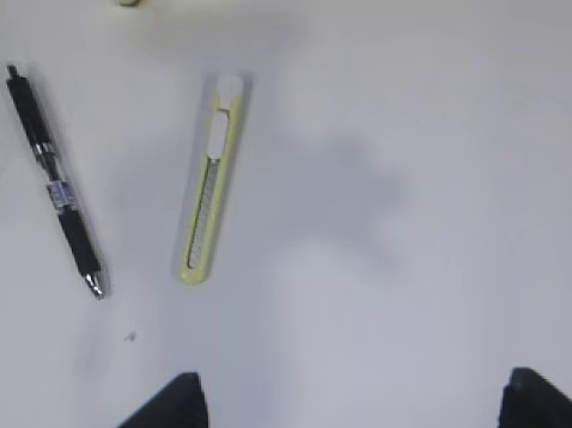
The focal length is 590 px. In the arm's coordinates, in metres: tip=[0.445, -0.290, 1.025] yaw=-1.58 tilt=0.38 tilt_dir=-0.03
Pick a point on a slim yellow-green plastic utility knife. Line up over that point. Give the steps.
Slim yellow-green plastic utility knife: pixel (225, 116)
Where the gripper would land: (340, 289)
Gap right in the image ~ -0.066 m
Gap up in the image ~ 0.102 m
Image right, in the arm's axes = (cos(yaw), sin(yaw)) = (cos(-1.58), sin(-1.58)) = (-0.009, -1.000)
Image up, in the arm's axes = (-sin(yaw), cos(yaw)) = (1.000, -0.009)
Move = gap right * image right + gap up * image up = -0.066 * (-0.009, -1.000) + 0.102 * (1.000, -0.009) = (0.103, 0.065) m
New position = tip + move = (0.445, -0.290) + (0.103, 0.065) = (0.548, -0.225) m
Distance to move = sqrt(0.103**2 + 0.065**2) = 0.122 m
Lined up before moving (within 0.02 m)? 0.122 >= 0.02, so no
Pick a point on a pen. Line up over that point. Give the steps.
Pen: pixel (60, 191)
Where the gripper would land: (340, 289)
Gap right in the image ~ -0.160 m
Gap up in the image ~ 0.058 m
Image right, in the arm's axes = (cos(yaw), sin(yaw)) = (cos(-1.58), sin(-1.58)) = (-0.009, -1.000)
Image up, in the arm's axes = (-sin(yaw), cos(yaw)) = (1.000, -0.009)
Move = gap right * image right + gap up * image up = -0.160 * (-0.009, -1.000) + 0.058 * (1.000, -0.009) = (0.059, 0.159) m
New position = tip + move = (0.445, -0.290) + (0.059, 0.159) = (0.504, -0.131) m
Distance to move = sqrt(0.059**2 + 0.159**2) = 0.170 m
Lined up before moving (within 0.02 m)? 0.170 >= 0.02, so no
